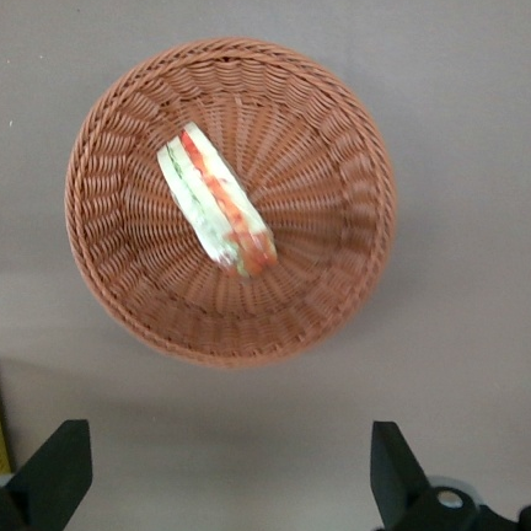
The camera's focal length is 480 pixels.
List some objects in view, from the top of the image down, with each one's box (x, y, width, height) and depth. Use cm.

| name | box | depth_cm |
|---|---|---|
| brown wicker basket | [65, 38, 331, 330] | 45.9 |
| wrapped sandwich | [157, 123, 120, 155] | 38.7 |

